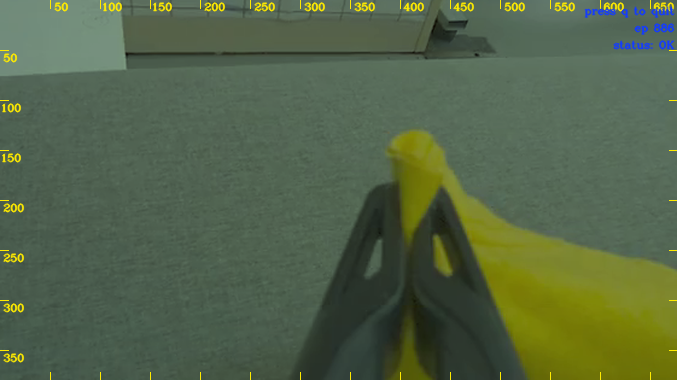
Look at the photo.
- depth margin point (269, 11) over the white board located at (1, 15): 8.3 inches
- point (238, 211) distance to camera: 10.1 inches
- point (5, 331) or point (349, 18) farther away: point (349, 18)
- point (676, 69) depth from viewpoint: 17.7 inches
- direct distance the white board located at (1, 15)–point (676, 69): 26.3 inches
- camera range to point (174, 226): 9.7 inches
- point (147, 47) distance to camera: 33.2 inches
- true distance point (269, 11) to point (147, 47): 7.1 inches
